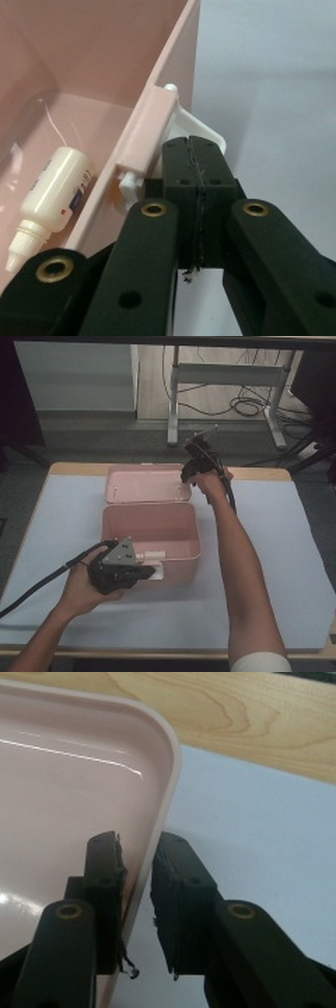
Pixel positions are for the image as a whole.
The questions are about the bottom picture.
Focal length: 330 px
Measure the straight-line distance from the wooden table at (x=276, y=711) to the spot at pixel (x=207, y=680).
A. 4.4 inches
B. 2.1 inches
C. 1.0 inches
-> B
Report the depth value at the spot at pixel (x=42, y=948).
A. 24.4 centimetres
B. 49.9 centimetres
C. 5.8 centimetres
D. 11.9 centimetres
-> C
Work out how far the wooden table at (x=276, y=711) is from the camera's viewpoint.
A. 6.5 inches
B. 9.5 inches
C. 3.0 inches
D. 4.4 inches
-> B
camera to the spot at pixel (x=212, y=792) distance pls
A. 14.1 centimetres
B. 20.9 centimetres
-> B
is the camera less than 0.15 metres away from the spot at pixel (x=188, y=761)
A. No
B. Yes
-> A
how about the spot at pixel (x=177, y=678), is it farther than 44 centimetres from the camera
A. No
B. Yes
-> A
